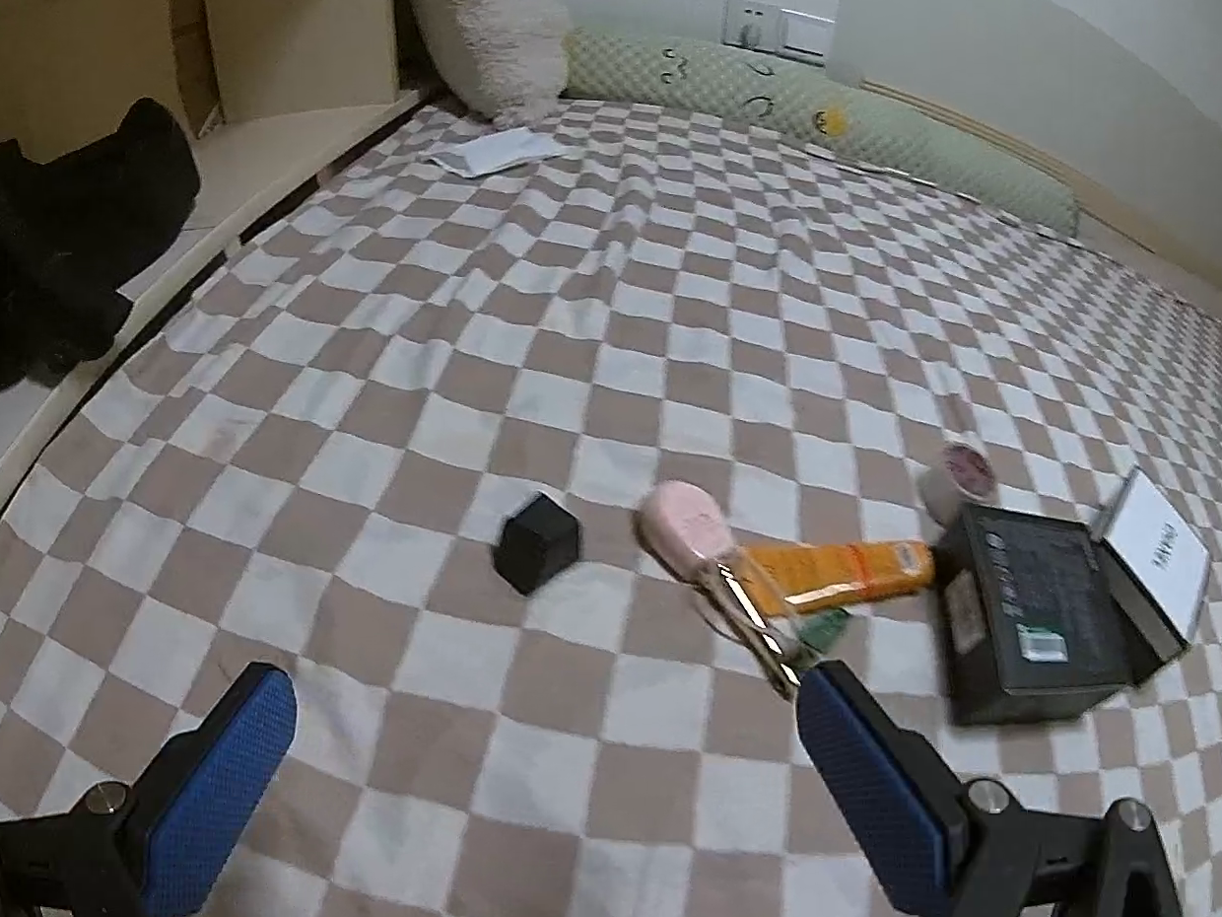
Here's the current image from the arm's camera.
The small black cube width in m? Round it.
around 0.04m

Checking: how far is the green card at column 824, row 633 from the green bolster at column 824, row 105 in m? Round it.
around 0.79m

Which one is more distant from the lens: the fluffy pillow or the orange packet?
the fluffy pillow

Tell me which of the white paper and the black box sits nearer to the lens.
the black box

